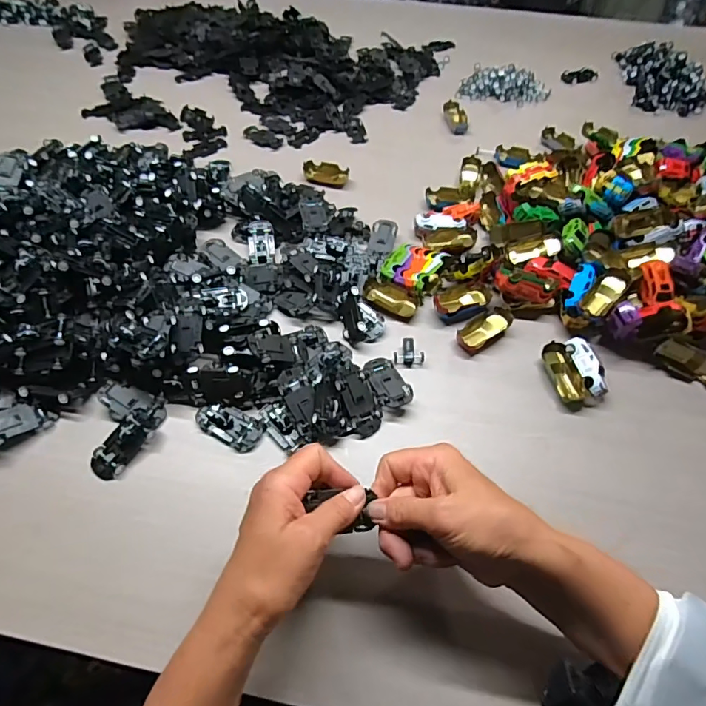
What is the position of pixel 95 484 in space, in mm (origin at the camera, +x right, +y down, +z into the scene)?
(-227, 116, 413)

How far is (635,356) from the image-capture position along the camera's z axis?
49.5 cm

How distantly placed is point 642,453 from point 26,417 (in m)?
0.58

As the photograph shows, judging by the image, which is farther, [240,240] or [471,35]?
[471,35]

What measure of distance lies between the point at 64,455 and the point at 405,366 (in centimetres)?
33.2

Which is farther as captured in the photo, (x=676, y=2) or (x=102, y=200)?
(x=676, y=2)

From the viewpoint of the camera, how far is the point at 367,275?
53.5 centimetres

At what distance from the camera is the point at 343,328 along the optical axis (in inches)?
19.98

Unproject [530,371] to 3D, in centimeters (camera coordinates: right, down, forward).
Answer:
(18.5, 2.0, 48.7)

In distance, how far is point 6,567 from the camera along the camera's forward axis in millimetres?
382

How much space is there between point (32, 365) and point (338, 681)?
0.38m

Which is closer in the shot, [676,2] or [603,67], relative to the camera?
[603,67]

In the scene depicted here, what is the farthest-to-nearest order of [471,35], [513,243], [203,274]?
[471,35] > [513,243] > [203,274]

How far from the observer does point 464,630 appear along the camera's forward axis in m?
0.35

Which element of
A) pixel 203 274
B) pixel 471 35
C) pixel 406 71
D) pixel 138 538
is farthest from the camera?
pixel 471 35

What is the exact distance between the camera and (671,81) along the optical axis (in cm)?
77.0

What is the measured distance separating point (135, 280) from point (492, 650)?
0.45 meters

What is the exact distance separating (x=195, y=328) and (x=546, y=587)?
1.200ft

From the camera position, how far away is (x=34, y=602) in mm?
367

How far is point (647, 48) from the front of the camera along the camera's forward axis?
0.83m

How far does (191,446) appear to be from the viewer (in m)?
0.43

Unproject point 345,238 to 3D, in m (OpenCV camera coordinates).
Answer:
(-0.009, -0.137, 0.561)

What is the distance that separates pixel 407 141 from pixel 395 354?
40.2 cm
